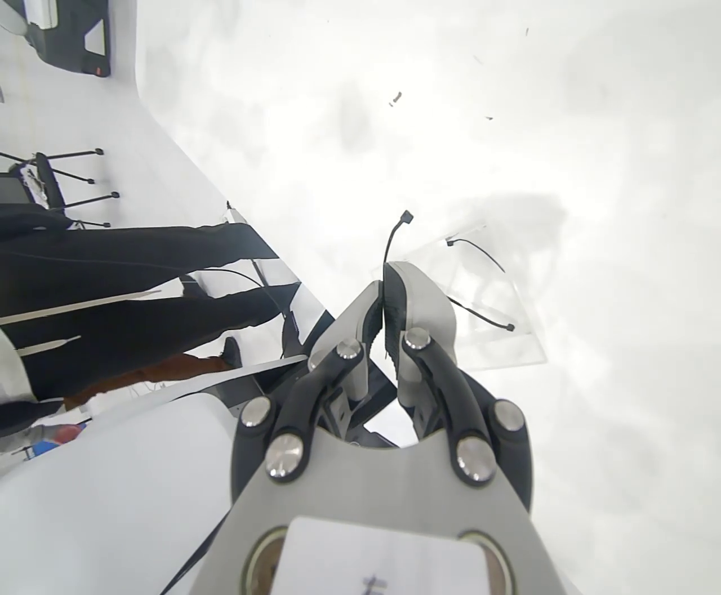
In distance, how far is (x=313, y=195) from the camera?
267 millimetres

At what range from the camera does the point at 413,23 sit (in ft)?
0.61

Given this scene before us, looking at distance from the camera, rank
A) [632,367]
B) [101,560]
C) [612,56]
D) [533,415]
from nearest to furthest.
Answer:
[612,56]
[632,367]
[533,415]
[101,560]

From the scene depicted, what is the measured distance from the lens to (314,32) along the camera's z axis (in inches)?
9.02

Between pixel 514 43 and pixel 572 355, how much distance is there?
207 mm

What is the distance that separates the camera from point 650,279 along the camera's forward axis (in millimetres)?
146

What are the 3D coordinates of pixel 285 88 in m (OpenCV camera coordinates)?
(-0.101, -0.196, 0.260)

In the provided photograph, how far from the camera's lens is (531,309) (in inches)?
7.11

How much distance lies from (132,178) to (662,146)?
3.14 metres

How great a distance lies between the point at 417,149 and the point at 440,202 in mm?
47

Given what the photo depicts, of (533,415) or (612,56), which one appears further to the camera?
(533,415)

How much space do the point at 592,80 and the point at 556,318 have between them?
0.14m

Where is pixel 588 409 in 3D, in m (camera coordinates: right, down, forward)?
(0.143, 0.091, 0.174)

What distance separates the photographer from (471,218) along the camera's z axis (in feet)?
0.62

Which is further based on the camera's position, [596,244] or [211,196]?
[211,196]

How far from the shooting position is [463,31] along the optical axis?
170mm

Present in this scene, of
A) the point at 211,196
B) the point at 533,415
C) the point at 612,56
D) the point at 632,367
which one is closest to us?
the point at 612,56

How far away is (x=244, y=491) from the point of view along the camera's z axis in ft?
0.18

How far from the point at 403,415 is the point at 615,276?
0.63 metres

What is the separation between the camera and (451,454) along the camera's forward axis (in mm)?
59

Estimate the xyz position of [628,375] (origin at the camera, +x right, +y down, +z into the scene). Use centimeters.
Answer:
(15.6, 6.2, 15.9)

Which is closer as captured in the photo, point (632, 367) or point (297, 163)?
point (632, 367)

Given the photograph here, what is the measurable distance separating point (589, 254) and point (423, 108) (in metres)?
0.16
